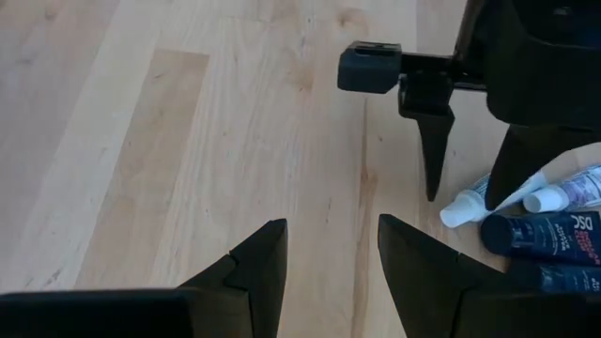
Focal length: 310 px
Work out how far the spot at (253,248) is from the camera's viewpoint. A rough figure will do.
8cm
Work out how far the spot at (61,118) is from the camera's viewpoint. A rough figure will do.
24cm
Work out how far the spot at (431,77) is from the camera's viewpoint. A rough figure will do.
17cm
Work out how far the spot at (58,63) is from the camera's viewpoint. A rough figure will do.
25cm
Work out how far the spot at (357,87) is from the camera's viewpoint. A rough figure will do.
17cm
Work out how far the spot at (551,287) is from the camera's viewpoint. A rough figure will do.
20cm
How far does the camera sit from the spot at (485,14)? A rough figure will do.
14cm
